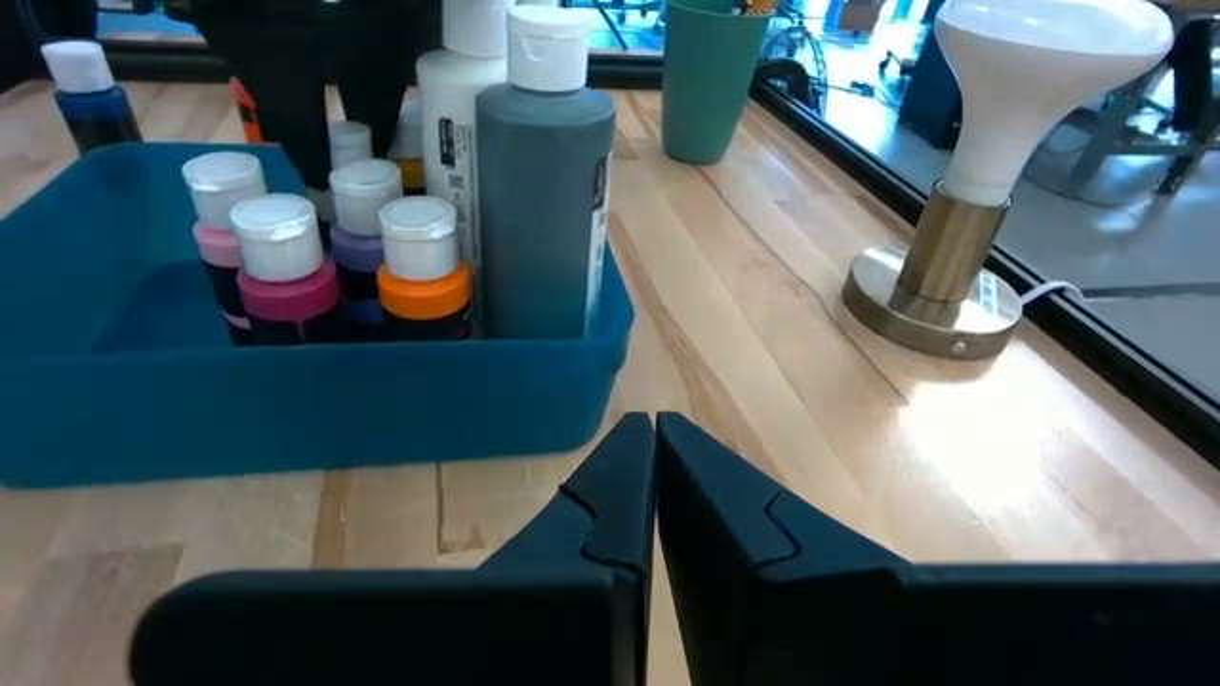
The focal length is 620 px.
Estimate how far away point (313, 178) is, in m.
0.266
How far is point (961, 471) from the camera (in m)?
0.280
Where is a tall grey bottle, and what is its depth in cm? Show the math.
Position in the image: (544, 121)
Endpoints: (479, 172), (609, 172)
Size in the image = 609 - 479 = 130 px
Actual size ~ 4.6 cm
Distance = focal length * actual size / size in the image = 620 * 4.6 / 130 = 21.9 cm
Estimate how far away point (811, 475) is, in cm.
27.0
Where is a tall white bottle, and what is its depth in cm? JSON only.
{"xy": [464, 67], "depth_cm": 23.3}
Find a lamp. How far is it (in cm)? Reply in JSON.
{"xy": [1039, 54], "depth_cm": 25.6}
